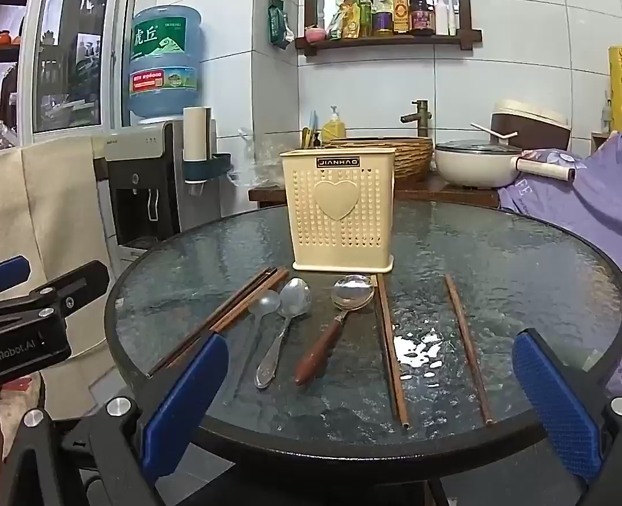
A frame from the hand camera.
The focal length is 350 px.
Q: What's the distance to the wooden-handled spoon at (352, 292) from the camera position (m)? Digits only.
A: 0.373
Q: How far off is the cream perforated utensil holder at (339, 214) from whoever took this picture (m)? Digits only.
A: 0.442
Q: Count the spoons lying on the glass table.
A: There are three spoons on the table.
Q: Please verify whether the lens is less than 2 metres from the surface at (388, 32). Write 1 for yes and 0 for no.
A: 1
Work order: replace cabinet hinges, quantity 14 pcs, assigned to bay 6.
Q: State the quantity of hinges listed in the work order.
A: 14 pcs
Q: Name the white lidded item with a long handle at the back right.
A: A cooking pan
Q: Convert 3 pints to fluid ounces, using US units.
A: 48 fluid ounces
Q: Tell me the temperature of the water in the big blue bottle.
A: Can't tell from the photo.
Q: Depth estimate for the white pan at (475, 168), please. (Unit: m) Digits only.
A: 0.910
